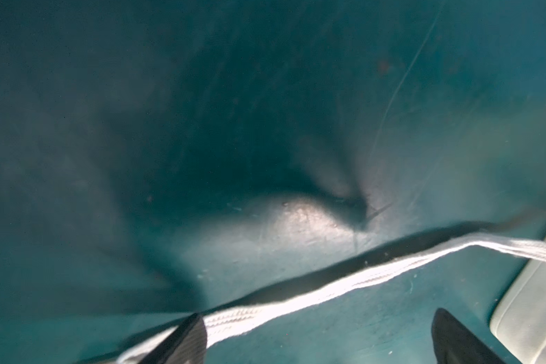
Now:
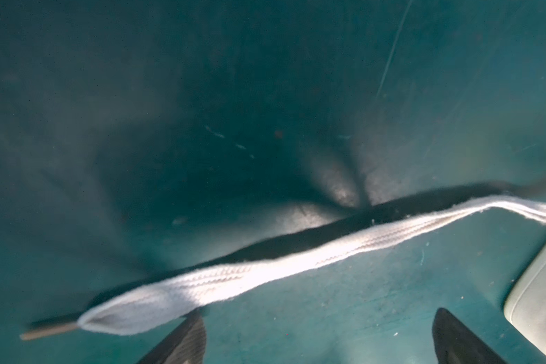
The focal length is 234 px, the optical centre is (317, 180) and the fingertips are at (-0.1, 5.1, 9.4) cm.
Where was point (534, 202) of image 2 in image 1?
[507, 238]
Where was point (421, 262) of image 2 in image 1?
[410, 291]
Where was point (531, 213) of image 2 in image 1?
[505, 249]
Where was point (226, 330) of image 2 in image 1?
[239, 358]
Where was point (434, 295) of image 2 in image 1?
[424, 317]
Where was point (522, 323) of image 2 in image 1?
[506, 339]
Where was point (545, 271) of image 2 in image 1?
[523, 292]
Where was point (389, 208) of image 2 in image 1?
[380, 251]
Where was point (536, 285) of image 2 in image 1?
[516, 305]
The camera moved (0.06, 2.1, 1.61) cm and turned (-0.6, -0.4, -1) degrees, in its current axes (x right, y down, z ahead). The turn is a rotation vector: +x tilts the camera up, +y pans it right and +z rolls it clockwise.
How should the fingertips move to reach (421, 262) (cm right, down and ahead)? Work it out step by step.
In image 1: (410, 291)
Lens distortion: small, but non-square pixels can throw off triangulation
Estimated depth ~ 12.9 cm
Right of the camera ~ 5.7 cm
Down from the camera ~ 4.2 cm
Offset = (right, down, depth) - fingertips = (5.7, 4.2, 12.9) - (-0.1, 5.1, 9.4) = (5.8, -0.9, 3.5) cm
Between the fingers? no
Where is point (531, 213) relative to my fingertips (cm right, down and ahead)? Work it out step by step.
In image 1: (505, 249)
Lens distortion: small, but non-square pixels can throw off triangulation
Estimated depth ~ 11.8 cm
Right of the camera ~ 10.8 cm
Down from the camera ~ 1.5 cm
Offset = (right, down, depth) - fingertips = (10.8, 1.5, 11.8) - (-0.1, 5.1, 9.4) = (10.9, -3.6, 2.4) cm
Between the fingers? no
